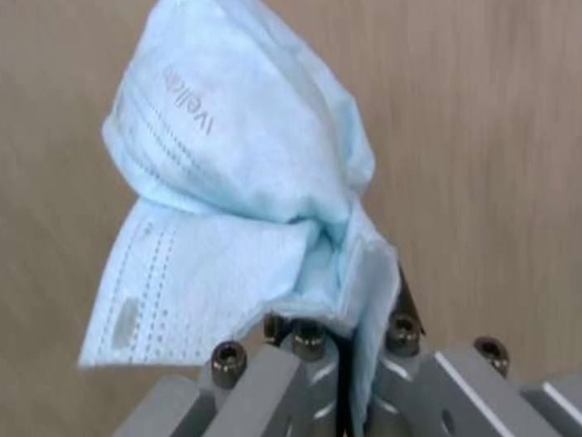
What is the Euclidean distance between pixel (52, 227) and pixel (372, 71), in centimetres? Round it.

about 30 cm

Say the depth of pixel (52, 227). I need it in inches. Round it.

about 13 in

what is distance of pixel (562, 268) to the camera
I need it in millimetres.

about 293 mm

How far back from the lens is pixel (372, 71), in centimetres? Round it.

about 38 cm

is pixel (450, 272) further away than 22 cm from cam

yes

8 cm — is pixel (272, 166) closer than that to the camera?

no

